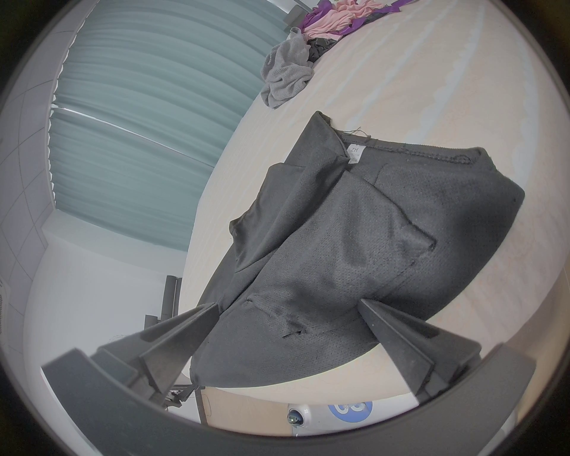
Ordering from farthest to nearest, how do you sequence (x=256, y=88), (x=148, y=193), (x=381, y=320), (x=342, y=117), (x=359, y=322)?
(x=148, y=193), (x=256, y=88), (x=342, y=117), (x=359, y=322), (x=381, y=320)

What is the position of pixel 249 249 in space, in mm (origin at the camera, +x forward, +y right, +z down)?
(222, -53, 32)

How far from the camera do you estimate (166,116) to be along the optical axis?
1021 mm

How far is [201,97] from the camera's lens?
1013 mm

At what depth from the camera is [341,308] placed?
0.301 feet

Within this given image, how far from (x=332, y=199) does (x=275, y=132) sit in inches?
10.31

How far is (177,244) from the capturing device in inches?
87.87

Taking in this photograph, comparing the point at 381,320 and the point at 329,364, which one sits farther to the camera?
the point at 329,364

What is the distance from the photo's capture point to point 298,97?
0.886ft

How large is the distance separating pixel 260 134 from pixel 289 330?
0.45m

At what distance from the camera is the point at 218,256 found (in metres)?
0.35

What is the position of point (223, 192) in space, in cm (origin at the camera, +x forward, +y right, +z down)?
(51.6, -21.6, -12.5)

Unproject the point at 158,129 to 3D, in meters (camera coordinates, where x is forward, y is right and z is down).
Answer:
(1.075, -1.243, -0.968)

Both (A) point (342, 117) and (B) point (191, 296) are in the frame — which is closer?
(A) point (342, 117)

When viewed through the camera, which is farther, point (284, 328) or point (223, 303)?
point (223, 303)

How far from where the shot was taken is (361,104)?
0.13m

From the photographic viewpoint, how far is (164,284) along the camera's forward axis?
1784 mm

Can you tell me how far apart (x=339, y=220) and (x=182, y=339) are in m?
0.12

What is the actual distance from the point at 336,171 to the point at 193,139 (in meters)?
1.71

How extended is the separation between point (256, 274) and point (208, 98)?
5.358ft

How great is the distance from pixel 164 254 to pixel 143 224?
22.06 inches

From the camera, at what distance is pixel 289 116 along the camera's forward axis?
27.0cm

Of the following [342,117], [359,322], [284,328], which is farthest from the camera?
[342,117]
